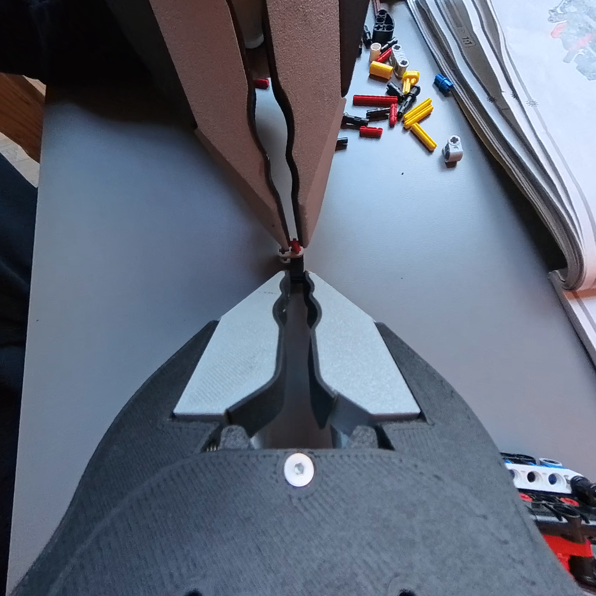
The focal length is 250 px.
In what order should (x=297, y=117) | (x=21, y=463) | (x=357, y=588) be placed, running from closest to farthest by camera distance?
1. (x=357, y=588)
2. (x=297, y=117)
3. (x=21, y=463)

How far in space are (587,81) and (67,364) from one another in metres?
0.36

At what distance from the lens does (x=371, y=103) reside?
0.18 meters

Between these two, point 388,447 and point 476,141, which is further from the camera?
point 476,141

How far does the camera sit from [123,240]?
17.7 cm

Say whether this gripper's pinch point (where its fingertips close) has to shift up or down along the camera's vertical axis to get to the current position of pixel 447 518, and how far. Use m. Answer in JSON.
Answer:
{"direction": "down", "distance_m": 0.053}

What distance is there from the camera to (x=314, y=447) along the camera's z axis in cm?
13.2

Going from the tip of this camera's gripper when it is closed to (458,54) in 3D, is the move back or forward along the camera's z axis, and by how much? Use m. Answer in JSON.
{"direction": "forward", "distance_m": 0.021}

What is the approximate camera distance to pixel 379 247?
157 mm

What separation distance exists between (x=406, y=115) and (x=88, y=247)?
9.56 inches

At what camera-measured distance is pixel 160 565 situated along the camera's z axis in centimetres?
3.8

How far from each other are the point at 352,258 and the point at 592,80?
0.577 feet

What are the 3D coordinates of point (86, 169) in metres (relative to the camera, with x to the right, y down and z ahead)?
(-0.167, -0.101, 0.197)

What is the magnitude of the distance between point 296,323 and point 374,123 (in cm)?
15.5

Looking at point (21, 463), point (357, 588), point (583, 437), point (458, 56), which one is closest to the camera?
point (357, 588)

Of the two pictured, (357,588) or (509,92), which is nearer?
(357,588)

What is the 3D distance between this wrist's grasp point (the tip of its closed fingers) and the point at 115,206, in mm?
148

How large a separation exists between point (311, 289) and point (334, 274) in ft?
0.14

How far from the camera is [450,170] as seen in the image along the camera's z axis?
0.539 ft

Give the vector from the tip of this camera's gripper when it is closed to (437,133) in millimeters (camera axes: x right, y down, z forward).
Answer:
(97, -99, 20)

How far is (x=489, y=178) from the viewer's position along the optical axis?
160mm

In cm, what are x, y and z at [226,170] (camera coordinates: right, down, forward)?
(-3.2, -5.6, 11.0)

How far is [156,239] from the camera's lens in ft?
0.57

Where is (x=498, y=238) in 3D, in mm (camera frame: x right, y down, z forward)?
(120, -36, 150)

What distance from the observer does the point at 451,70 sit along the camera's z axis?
0.589ft

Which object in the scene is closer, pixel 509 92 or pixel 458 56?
pixel 509 92

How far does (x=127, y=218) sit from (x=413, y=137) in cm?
21.1
